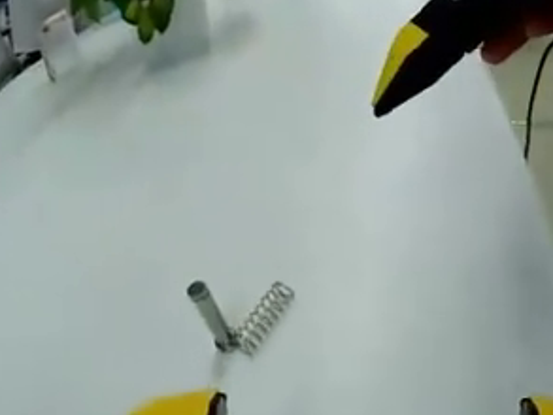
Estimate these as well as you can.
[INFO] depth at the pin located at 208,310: 8.5 in
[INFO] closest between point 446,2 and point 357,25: point 446,2
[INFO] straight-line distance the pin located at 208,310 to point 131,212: 7.4 in
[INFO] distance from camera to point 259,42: 26.4 in
